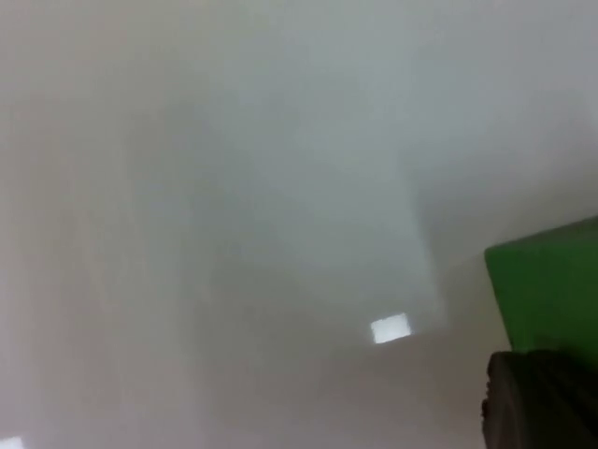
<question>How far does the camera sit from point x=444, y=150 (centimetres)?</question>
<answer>14.7 centimetres</answer>
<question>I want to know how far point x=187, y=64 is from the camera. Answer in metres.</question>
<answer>0.140 metres</answer>
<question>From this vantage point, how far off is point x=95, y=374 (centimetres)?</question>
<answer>13.0 centimetres</answer>
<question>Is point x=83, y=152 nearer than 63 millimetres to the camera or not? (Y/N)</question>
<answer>N</answer>
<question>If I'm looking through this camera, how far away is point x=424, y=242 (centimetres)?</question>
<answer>14.4 centimetres</answer>
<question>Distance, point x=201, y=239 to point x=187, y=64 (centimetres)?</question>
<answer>4.3 centimetres</answer>
